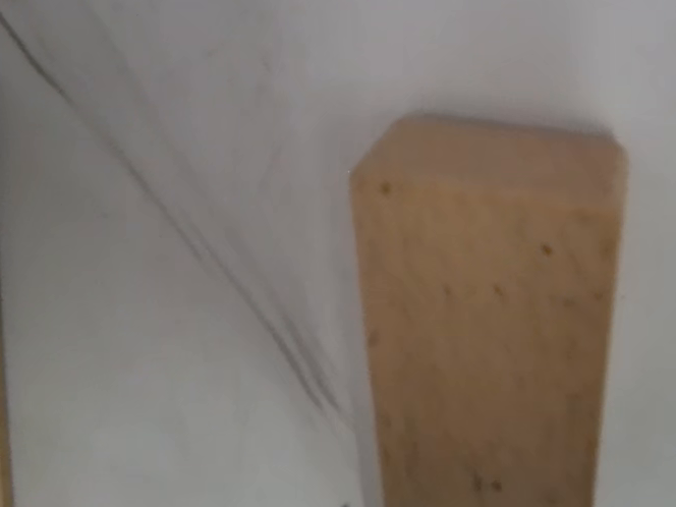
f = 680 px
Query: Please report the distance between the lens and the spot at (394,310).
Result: 78 mm.
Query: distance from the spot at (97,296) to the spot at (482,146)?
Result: 83 mm.
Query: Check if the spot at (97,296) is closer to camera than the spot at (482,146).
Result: No.
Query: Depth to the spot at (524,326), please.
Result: 72 mm.
